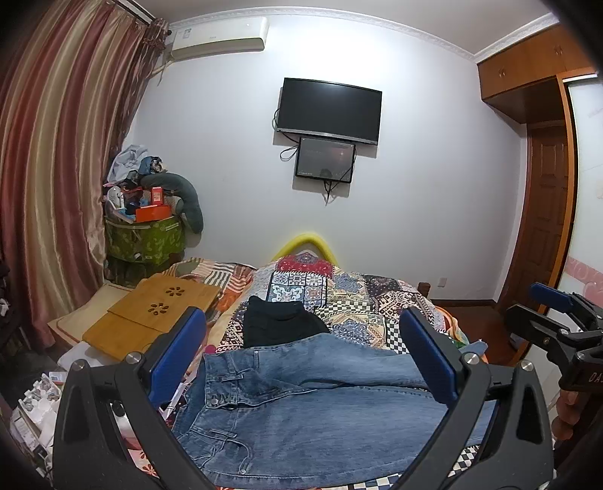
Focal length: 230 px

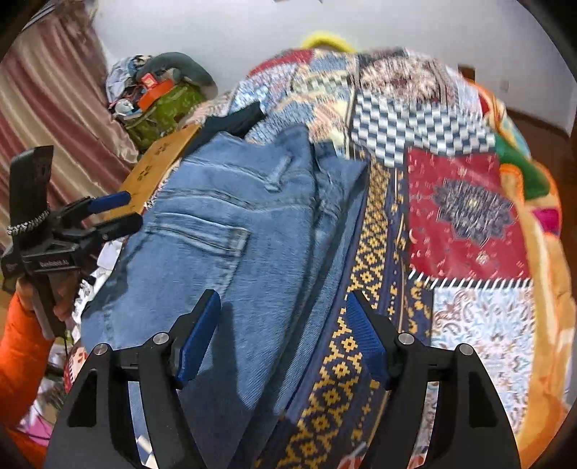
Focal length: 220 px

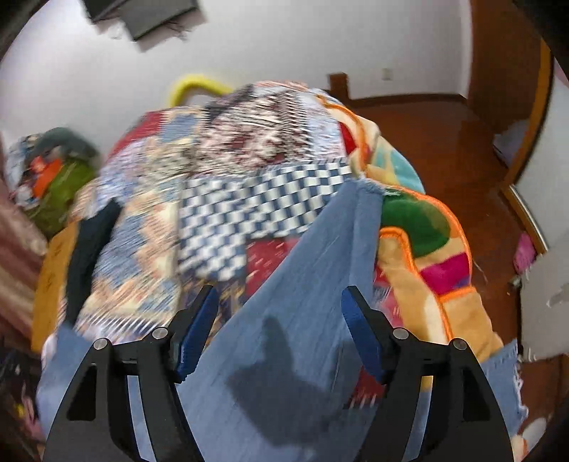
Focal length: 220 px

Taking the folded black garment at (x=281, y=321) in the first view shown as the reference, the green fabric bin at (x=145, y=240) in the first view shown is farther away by 24.3 inches.
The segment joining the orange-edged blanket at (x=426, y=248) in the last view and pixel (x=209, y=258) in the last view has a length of 10.4 inches.
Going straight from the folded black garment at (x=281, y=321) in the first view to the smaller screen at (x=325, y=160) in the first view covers 47.1 inches.
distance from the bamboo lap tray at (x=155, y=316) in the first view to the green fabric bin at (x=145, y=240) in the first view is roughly 35.4 inches
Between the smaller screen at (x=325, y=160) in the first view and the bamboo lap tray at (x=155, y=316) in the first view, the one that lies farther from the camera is the smaller screen.
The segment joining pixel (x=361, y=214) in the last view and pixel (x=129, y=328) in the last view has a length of 11.3 inches.
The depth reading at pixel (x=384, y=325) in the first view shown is 24.9 inches.
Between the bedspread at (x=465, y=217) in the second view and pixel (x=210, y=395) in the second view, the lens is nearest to pixel (x=210, y=395) in the second view.
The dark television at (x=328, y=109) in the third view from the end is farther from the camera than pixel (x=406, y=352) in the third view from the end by 33.5 inches.
